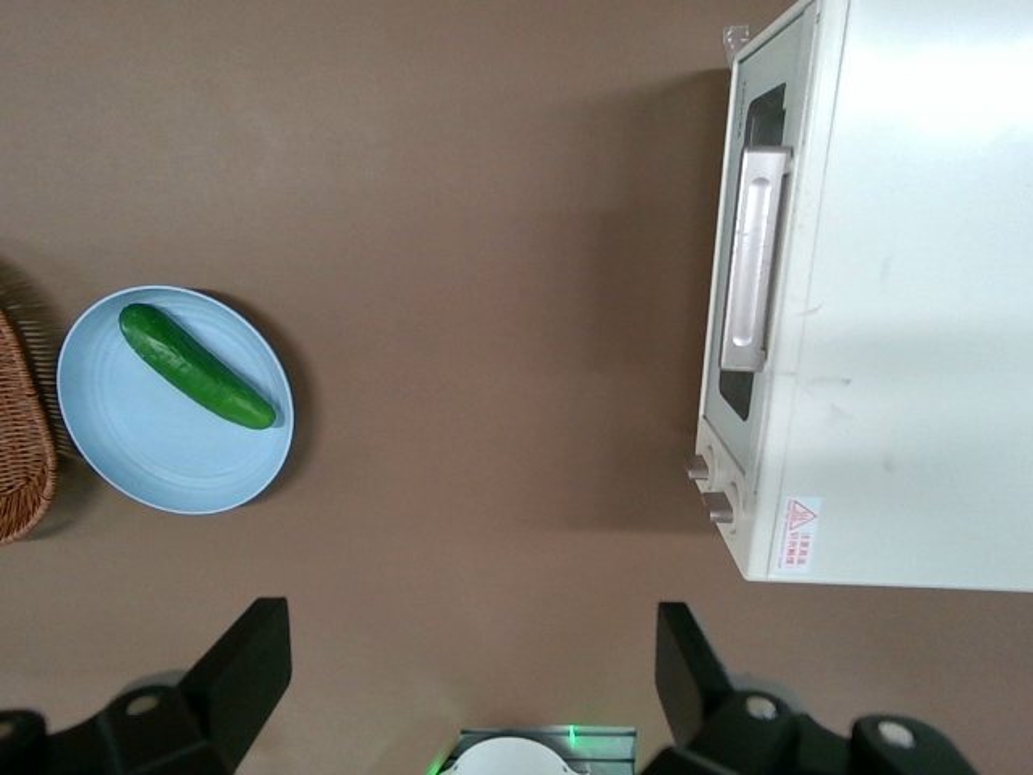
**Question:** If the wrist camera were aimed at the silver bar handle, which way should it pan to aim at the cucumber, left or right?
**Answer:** left

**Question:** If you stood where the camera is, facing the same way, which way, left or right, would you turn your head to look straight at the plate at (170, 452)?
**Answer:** left

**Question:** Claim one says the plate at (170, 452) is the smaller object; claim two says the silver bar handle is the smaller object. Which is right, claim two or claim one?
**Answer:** claim two

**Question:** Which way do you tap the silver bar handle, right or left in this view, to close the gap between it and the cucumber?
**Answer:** left

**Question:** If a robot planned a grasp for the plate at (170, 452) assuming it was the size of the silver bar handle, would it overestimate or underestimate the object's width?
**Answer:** underestimate

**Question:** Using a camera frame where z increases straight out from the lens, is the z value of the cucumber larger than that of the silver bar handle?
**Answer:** yes

